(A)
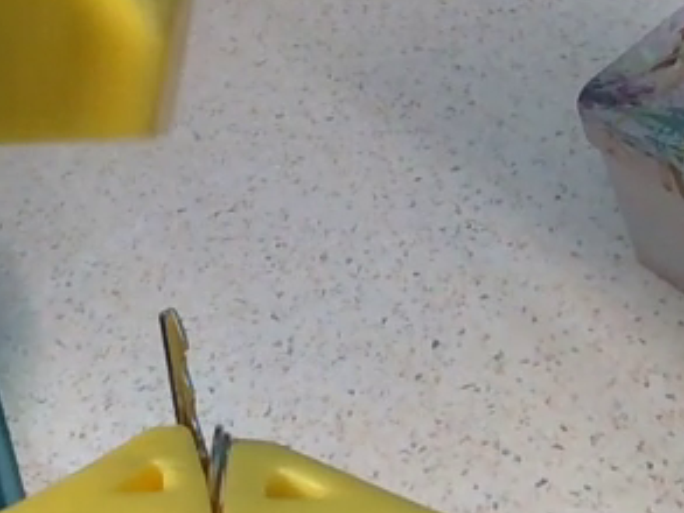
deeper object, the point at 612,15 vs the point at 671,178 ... the point at 612,15
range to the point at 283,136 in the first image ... 52 cm
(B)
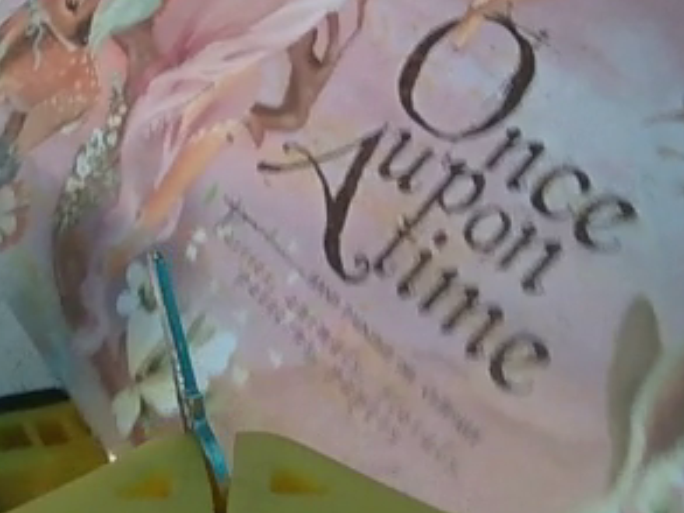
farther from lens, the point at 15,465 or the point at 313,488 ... the point at 15,465
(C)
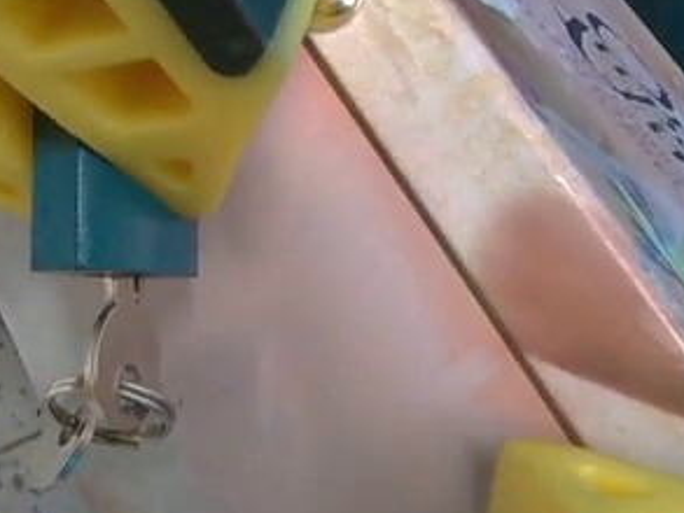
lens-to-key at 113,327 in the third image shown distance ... 10 cm
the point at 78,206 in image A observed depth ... 56 cm
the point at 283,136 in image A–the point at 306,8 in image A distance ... 12 cm
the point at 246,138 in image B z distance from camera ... 20 cm
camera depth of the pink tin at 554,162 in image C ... 10 cm
